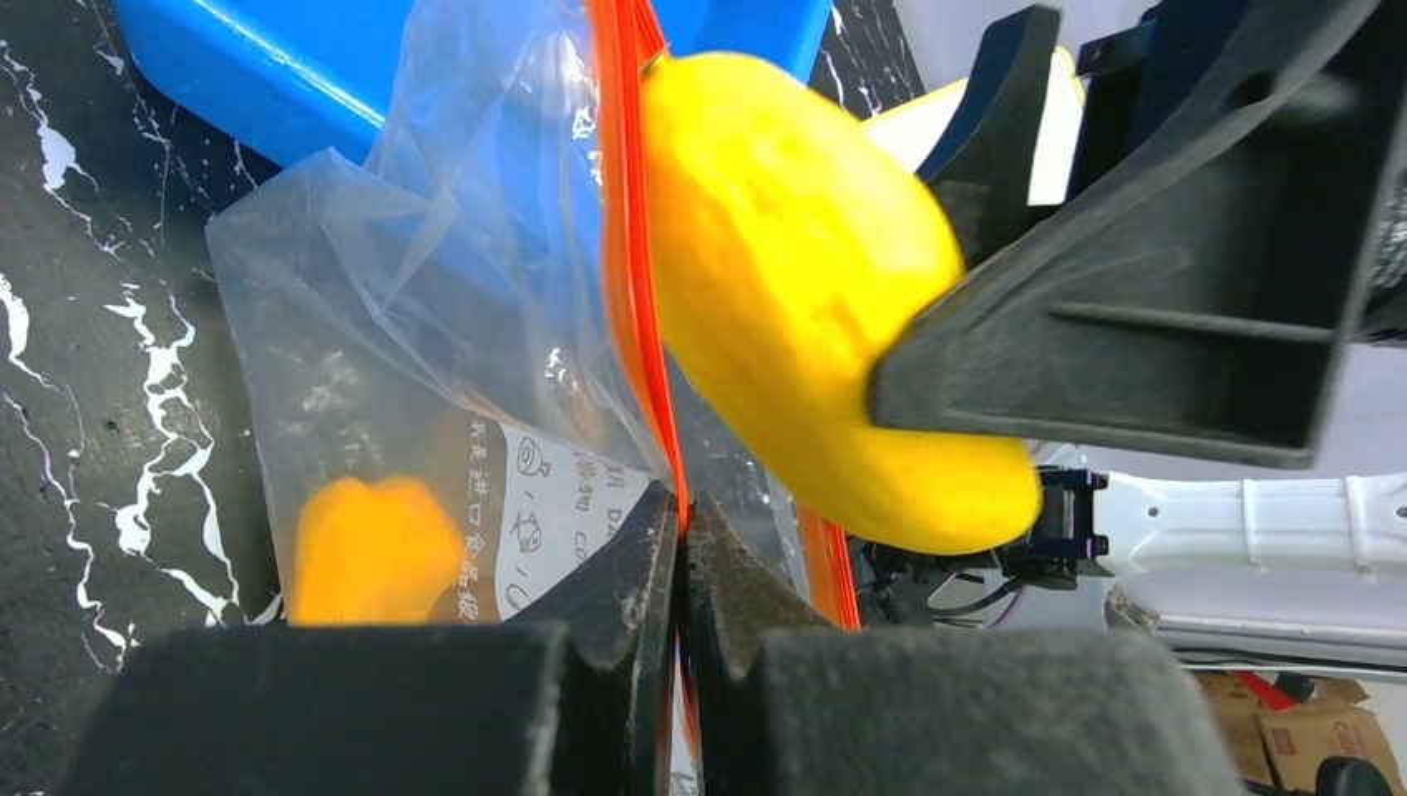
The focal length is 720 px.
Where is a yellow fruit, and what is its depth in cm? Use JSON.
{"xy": [803, 247], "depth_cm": 12.4}
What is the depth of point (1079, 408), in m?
0.13
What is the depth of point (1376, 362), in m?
0.59
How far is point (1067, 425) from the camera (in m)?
0.13
